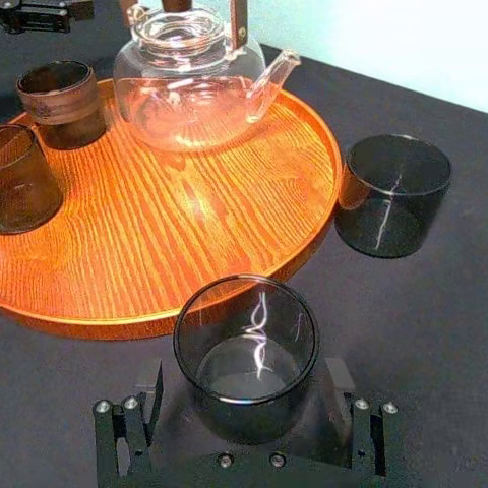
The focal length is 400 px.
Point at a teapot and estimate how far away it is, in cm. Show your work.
Location: (193, 81)
Edge pixels: (113, 75), (288, 75)
Size in the image = 288 - 113 = 175 px
Physical size ≈ 15.4 cm
Depth = focal length * physical size / size in the image = 400 * 15.4 / 175 = 35.2 cm
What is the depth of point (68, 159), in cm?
37.8
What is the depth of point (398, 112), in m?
0.40
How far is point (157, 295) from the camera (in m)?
0.26
